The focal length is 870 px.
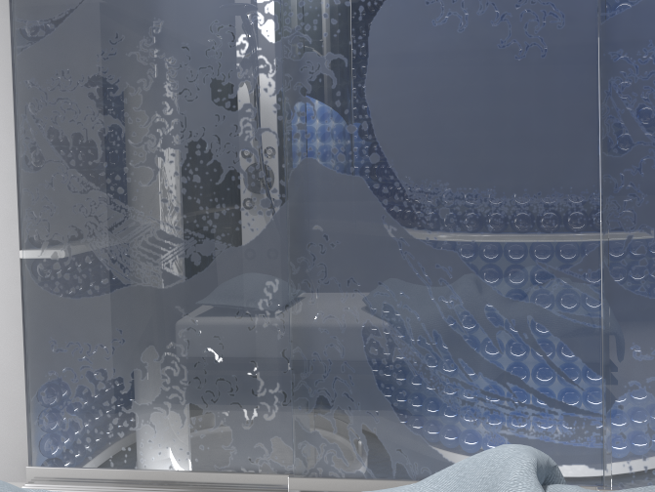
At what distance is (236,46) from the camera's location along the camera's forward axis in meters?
3.06

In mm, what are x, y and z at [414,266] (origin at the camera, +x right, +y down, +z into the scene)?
(302, 69, 3041)

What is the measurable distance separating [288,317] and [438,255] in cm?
58

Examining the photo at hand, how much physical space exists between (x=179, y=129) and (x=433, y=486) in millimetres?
1686

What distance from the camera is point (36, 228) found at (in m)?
3.22

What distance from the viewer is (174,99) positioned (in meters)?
3.11

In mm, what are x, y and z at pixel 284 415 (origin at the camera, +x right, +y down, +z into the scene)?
(-157, 613, 3175)

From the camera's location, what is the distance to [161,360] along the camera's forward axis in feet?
10.5

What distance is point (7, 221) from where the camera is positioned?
325 centimetres

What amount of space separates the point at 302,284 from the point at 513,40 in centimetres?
112

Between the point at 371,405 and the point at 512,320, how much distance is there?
58cm

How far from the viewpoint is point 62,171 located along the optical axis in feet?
10.4

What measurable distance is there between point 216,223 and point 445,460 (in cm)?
117

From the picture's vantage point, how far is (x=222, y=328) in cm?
317

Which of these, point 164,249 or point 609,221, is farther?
point 164,249

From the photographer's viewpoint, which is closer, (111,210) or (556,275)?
(556,275)

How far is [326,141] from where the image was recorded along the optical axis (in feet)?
9.96

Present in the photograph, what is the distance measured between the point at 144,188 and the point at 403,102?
99 centimetres

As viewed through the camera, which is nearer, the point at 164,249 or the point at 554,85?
the point at 554,85

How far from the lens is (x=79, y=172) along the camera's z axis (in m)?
3.18

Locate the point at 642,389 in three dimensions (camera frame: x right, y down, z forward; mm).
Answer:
(1053, 476, 2969)
